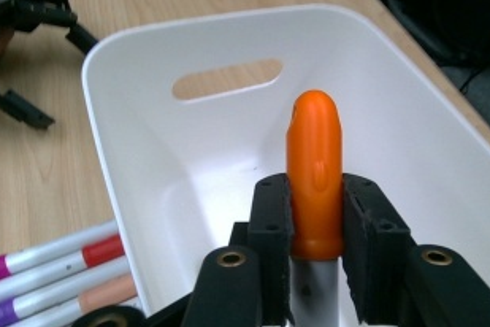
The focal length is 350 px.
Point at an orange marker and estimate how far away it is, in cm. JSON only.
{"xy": [314, 130], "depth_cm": 10.5}
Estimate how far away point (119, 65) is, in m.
0.189
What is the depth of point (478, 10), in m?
1.428
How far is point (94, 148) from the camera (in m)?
0.311
